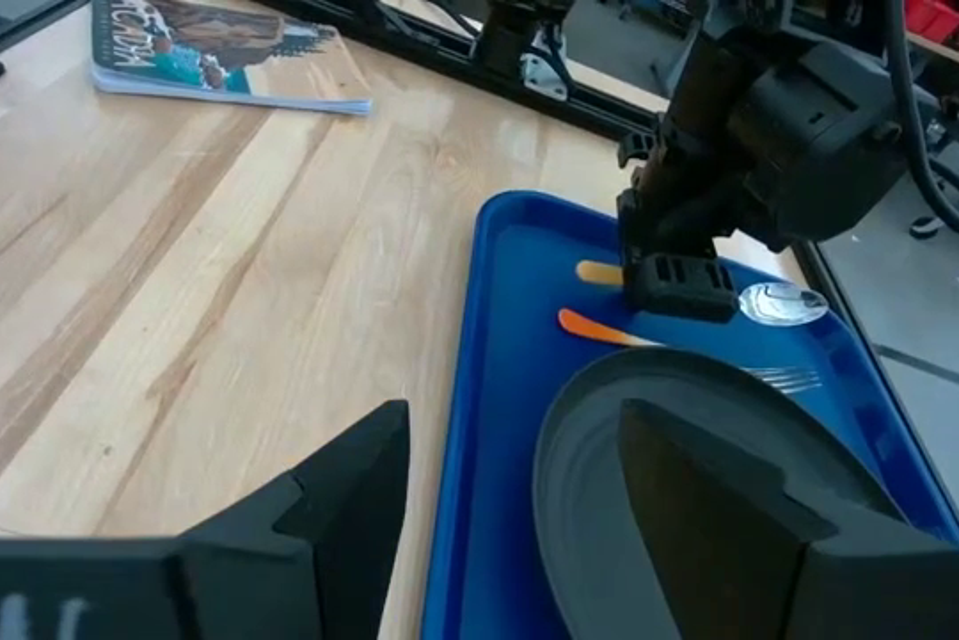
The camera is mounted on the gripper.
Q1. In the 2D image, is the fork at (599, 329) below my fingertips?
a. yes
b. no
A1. b

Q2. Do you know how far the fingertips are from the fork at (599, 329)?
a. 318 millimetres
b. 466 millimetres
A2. a

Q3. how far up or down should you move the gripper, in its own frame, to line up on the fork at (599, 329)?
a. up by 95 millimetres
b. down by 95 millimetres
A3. b

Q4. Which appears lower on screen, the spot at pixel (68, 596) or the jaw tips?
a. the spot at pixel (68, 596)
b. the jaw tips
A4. a

